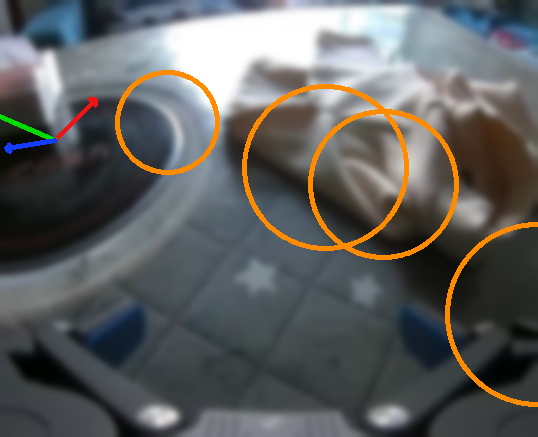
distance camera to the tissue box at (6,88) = 0.31 metres
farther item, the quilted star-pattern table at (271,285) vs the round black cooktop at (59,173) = The round black cooktop
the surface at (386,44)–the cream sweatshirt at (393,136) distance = 0.27 metres
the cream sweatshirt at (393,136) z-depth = 0.26 metres
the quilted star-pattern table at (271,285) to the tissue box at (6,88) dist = 0.32 metres
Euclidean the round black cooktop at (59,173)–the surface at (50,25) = 1.16 metres
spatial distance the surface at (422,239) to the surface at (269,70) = 0.23 metres
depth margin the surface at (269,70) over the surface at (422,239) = 0.14 metres
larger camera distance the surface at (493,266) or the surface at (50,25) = The surface at (50,25)
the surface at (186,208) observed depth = 0.25 metres
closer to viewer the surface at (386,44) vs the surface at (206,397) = The surface at (206,397)
